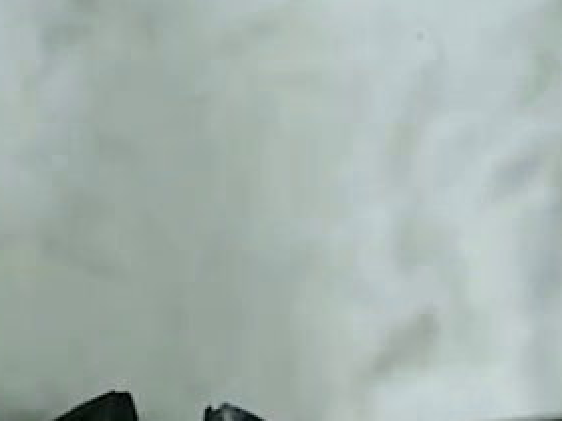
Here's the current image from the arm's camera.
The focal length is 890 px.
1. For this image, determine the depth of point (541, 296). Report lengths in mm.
Approx. 149 mm
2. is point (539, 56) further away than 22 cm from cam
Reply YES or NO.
NO
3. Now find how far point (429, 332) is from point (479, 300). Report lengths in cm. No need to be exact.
Approx. 1 cm
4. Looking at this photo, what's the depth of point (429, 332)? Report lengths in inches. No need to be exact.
Approx. 6 in
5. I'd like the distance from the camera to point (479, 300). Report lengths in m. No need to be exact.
Approx. 0.15 m
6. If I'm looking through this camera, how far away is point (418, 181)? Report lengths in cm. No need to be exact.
Approx. 16 cm
